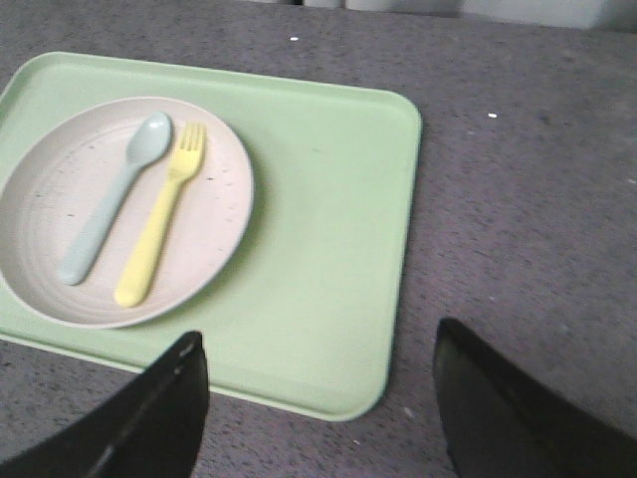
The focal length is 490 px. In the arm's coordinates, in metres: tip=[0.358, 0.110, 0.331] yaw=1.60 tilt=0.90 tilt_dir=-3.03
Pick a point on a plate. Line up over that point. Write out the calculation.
Plate: pixel (52, 193)
Where the gripper would land: (369, 458)
Offset right in the image ≈ -0.245 m
Offset up in the image ≈ 0.203 m
Image right, in the arm's axes = (cos(yaw), sin(yaw)) = (cos(1.60), sin(1.60)) = (-0.029, 1.000)
Image up, in the arm's axes = (-sin(yaw), cos(yaw)) = (-1.000, -0.029)
Move = offset right × image right + offset up × image up = -0.245 × (-0.029, 1.000) + 0.203 × (-1.000, -0.029) = (-0.196, -0.251) m
Target = tip + move = (0.358, 0.110) + (-0.196, -0.251) = (0.162, -0.141) m
Distance to move = √((-0.196)² + (-0.251)²) = 0.318 m
Already lined up (within 0.02 m)? 0.318 ≥ 0.02, so no
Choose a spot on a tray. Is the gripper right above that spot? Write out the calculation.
Tray: pixel (295, 318)
Where the gripper would land: (369, 458)
Offset right in the image ≈ -0.044 m
Offset up in the image ≈ 0.089 m
Image right, in the arm's axes = (cos(yaw), sin(yaw)) = (cos(1.60), sin(1.60)) = (-0.029, 1.000)
Image up, in the arm's axes = (-sin(yaw), cos(yaw)) = (-1.000, -0.029)
Move = offset right × image right + offset up × image up = -0.044 × (-0.029, 1.000) + 0.089 × (-1.000, -0.029) = (-0.088, -0.047) m
Target = tip + move = (0.358, 0.110) + (-0.088, -0.047) = (0.270, 0.063) m
Distance to move = √((-0.088)² + (-0.047)²) = 0.100 m
Lined up (within 0.02 m)? 0.100 ≥ 0.02, so no
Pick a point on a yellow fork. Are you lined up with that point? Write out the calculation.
Yellow fork: pixel (186, 158)
Where the gripper would land: (369, 458)
Offset right in the image ≈ -0.134 m
Offset up in the image ≈ 0.228 m
Image right, in the arm's axes = (cos(yaw), sin(yaw)) = (cos(1.60), sin(1.60)) = (-0.029, 1.000)
Image up, in the arm's axes = (-sin(yaw), cos(yaw)) = (-1.000, -0.029)
Move = offset right × image right + offset up × image up = -0.134 × (-0.029, 1.000) + 0.228 × (-1.000, -0.029) = (-0.224, -0.141) m
Target = tip + move = (0.358, 0.110) + (-0.224, -0.141) = (0.134, -0.031) m
Distance to move = √((-0.224)² + (-0.141)²) = 0.265 m
Lined up (within 0.02 m)? 0.265 ≥ 0.02, so no
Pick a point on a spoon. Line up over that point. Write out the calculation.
Spoon: pixel (149, 143)
Where the gripper would land: (369, 458)
Offset right in the image ≈ -0.165 m
Offset up in the image ≈ 0.242 m
Image right, in the arm's axes = (cos(yaw), sin(yaw)) = (cos(1.60), sin(1.60)) = (-0.029, 1.000)
Image up, in the arm's axes = (-sin(yaw), cos(yaw)) = (-1.000, -0.029)
Move = offset right × image right + offset up × image up = -0.165 × (-0.029, 1.000) + 0.242 × (-1.000, -0.029) = (-0.237, -0.172) m
Target = tip + move = (0.358, 0.110) + (-0.237, -0.172) = (0.121, -0.062) m
Distance to move = √((-0.237)² + (-0.172)²) = 0.293 m
Already lined up (within 0.02 m)? 0.293 ≥ 0.02, so no
